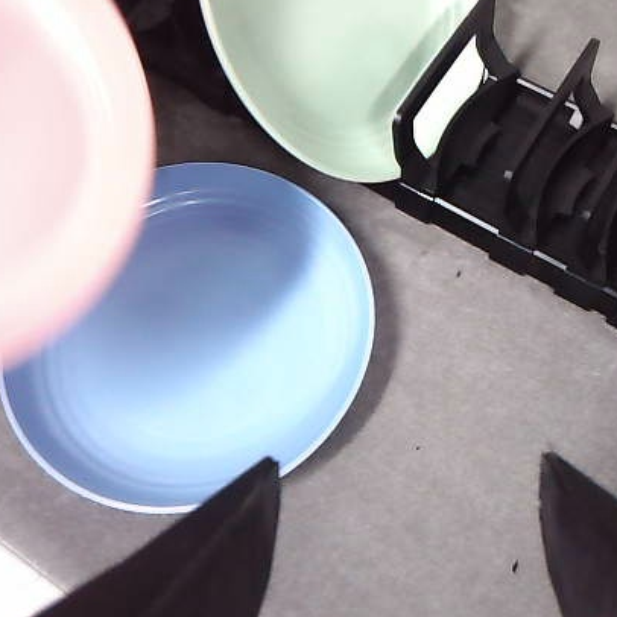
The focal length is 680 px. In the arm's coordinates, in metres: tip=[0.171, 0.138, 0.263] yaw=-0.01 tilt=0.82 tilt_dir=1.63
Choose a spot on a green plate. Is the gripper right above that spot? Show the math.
Green plate: pixel (335, 50)
Going straight down, the gripper lands at: (435, 584)
Gap right in the picture ≈ -0.054 m
Gap up in the picture ≈ 0.275 m
Picture right, in the arm's axes = (cos(yaw), sin(yaw)) = (cos(-0.01), sin(-0.01)) = (1.000, -0.010)
Picture up, in the arm's axes = (-sin(yaw), cos(yaw)) = (0.010, 1.000)
Move = gap right × picture right + gap up × picture up = -0.054 × (1.000, -0.010) + 0.275 × (0.010, 1.000) = (-0.051, 0.276) m
Goal = tip + move = (0.171, 0.138) + (-0.051, 0.276) = (0.120, 0.414) m
Length of the move = √((-0.051)² + 0.276²) = 0.281 m
Lined up (within 0.02 m)? 0.281 ≥ 0.02, so no
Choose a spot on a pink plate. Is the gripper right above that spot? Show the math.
Pink plate: pixel (6, 164)
Going straight down, the gripper lands at: (435, 584)
Gap right in the picture ≈ -0.169 m
Gap up in the picture ≈ 0.146 m
Picture right, in the arm's axes = (cos(yaw), sin(yaw)) = (cos(-0.01), sin(-0.01)) = (1.000, -0.010)
Picture up, in the arm's axes = (-sin(yaw), cos(yaw)) = (0.010, 1.000)
Move = gap right × picture right + gap up × picture up = -0.169 × (1.000, -0.010) + 0.146 × (0.010, 1.000) = (-0.168, 0.148) m
Goal = tip + move = (0.171, 0.138) + (-0.168, 0.148) = (0.003, 0.286) m
Length of the move = √((-0.168)² + 0.148²) = 0.224 m
Lined up (within 0.02 m)? 0.224 ≥ 0.02, so no
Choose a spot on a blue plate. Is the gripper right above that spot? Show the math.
Blue plate: pixel (198, 347)
Going straight down, the gripper lands at: (435, 584)
Gap right in the picture ≈ -0.131 m
Gap up in the picture ≈ 0.121 m
Picture right, in the arm's axes = (cos(yaw), sin(yaw)) = (cos(-0.01), sin(-0.01)) = (1.000, -0.010)
Picture up, in the arm's axes = (-sin(yaw), cos(yaw)) = (0.010, 1.000)
Move = gap right × picture right + gap up × picture up = -0.131 × (1.000, -0.010) + 0.121 × (0.010, 1.000) = (-0.130, 0.122) m
Goal = tip + move = (0.171, 0.138) + (-0.130, 0.122) = (0.041, 0.260) m
Length of the move = √((-0.130)² + 0.122²) = 0.178 m
Lined up (within 0.02 m)? 0.178 ≥ 0.02, so no
